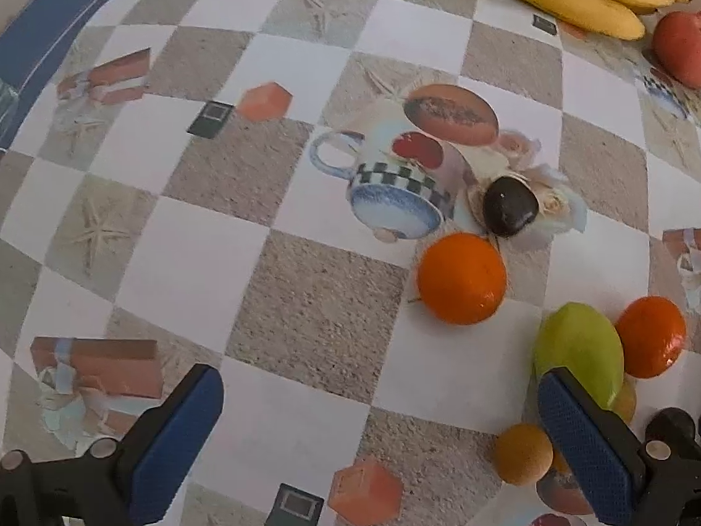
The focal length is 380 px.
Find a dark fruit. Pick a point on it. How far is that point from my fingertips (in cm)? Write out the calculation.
Where the fingertips would meet: pixel (376, 354), depth: about 13.1 cm
Dark fruit: pixel (509, 201), depth: about 15.8 cm
Ahead = object depth - fingertip depth = 15.8 - 13.1 = 2.7 cm
Right of the fingertips: about 5.9 cm
Down from the fingertips: about -5.8 cm
Straight-line distance = sqrt(ahead^2 + right^2 + down^2) = sqrt(2.7^2 + 5.9^2 + (-5.8)^2) = 8.7 cm
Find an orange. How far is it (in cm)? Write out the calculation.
Position in the image: (461, 271)
Opposite edges: (462, 232), (462, 324)
Apparent size = 324 - 232 = 92 px
Real size: about 3.5 cm
Depth = focal length * real size / apparent size = 380 * 3.5 / 92 = 14.5 cm
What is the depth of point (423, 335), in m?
0.158
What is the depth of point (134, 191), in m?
0.172
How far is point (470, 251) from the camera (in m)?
0.140
